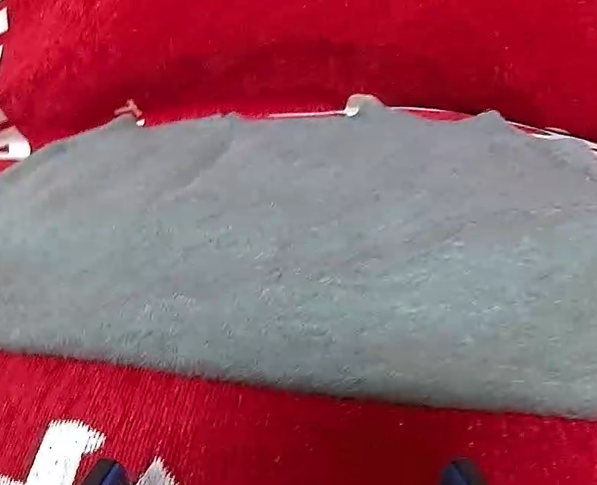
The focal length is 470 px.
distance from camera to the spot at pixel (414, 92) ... 0.416m
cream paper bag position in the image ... can't see any cream paper bag
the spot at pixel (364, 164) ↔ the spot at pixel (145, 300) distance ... 0.151m
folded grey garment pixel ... (310, 266)
